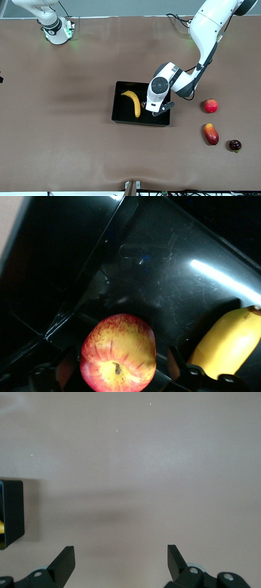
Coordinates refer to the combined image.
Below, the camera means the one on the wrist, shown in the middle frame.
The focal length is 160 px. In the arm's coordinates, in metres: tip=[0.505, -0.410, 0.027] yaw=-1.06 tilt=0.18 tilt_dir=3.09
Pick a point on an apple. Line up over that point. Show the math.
Apple: at (118, 353)
Spot straight below the gripper: (121, 355)
Error right in the picture ≈ 0.004 m
Error up in the picture ≈ 0.028 m
Picture right, in the arm's axes = (cos(yaw), sin(yaw)) = (cos(-1.06), sin(-1.06)) = (0.489, -0.872)
Picture up, in the arm's axes = (-sin(yaw), cos(yaw)) = (0.872, 0.489)
Move = error right * picture right + error up * picture up = 0.004 * (0.489, -0.872) + 0.028 * (0.872, 0.489) = (0.026, 0.010) m
Target = tip + move = (0.505, -0.410) + (0.026, 0.010) = (0.531, -0.400) m
Distance to move = sqrt(0.026^2 + 0.010^2) = 0.028 m
Lined up to begin with (within 0.02 m)? 0.028 >= 0.02, so no
